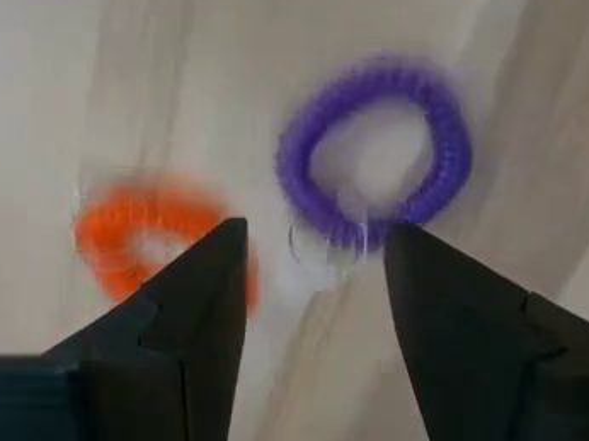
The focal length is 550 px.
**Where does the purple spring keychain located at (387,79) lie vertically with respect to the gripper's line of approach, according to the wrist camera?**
1.0 inches up.

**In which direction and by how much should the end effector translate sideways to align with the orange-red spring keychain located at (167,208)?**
1.7 inches left.

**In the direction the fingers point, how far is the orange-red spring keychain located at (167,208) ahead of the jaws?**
2.0 inches.

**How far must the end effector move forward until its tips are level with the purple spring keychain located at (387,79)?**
1.6 inches.

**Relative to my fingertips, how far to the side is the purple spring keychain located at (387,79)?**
0.7 inches right.

